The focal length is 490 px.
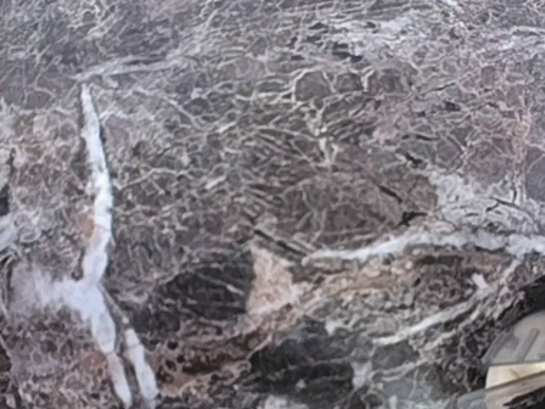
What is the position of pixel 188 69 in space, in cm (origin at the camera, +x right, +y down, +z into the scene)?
(-2.0, -3.1, 11.2)

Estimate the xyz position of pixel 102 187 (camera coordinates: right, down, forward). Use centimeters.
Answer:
(-3.7, -0.4, 10.3)

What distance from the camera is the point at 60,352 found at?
9.5cm

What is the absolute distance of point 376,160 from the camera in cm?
11.8

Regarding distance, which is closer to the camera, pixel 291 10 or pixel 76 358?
pixel 76 358

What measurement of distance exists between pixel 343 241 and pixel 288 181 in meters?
0.019

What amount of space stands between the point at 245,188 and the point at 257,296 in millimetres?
24

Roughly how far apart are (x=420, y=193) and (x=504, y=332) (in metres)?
0.044

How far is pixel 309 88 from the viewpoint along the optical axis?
0.385 ft

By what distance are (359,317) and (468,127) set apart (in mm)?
60

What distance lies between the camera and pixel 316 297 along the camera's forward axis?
0.109 meters

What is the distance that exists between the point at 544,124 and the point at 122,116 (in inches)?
4.66

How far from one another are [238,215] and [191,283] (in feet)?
0.059

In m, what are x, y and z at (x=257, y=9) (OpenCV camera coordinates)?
(-0.005, -0.049, 0.118)

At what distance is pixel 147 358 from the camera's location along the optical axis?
0.325 feet

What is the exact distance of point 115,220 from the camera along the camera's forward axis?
103mm

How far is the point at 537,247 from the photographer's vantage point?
0.123 m

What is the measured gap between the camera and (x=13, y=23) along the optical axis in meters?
0.105

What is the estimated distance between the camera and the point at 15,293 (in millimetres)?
95
